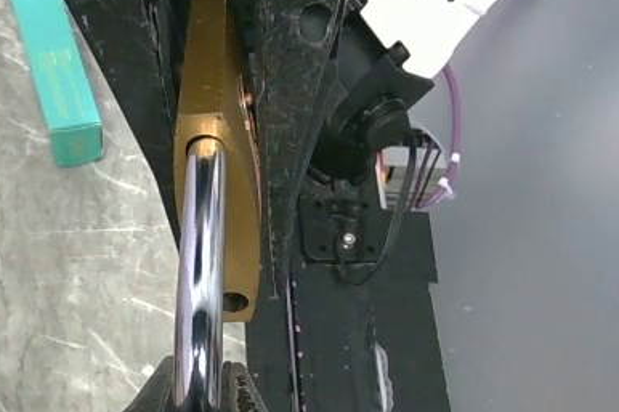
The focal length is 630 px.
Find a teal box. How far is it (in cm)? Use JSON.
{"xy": [69, 113], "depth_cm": 47.5}
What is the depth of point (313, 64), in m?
0.141
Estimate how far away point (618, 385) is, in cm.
50.3
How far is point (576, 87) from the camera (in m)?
0.619
